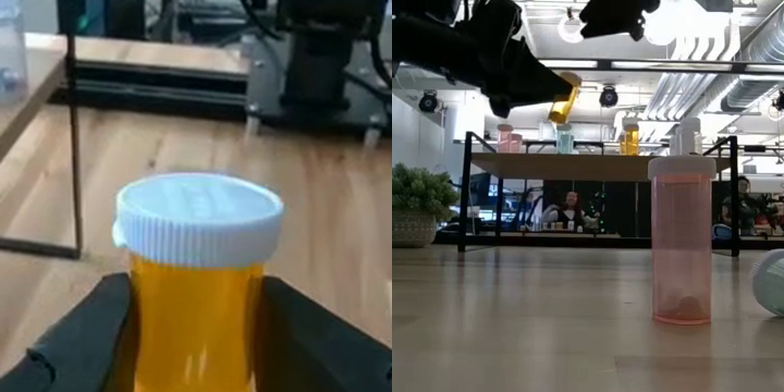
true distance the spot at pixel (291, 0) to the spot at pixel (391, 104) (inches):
5.5
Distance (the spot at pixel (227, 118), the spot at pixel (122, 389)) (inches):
21.0
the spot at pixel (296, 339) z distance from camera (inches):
3.3
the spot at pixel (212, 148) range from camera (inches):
21.9
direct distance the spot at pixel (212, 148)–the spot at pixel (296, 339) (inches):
18.8
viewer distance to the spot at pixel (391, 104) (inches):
23.0
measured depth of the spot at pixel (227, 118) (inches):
23.6
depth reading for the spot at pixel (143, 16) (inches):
89.1
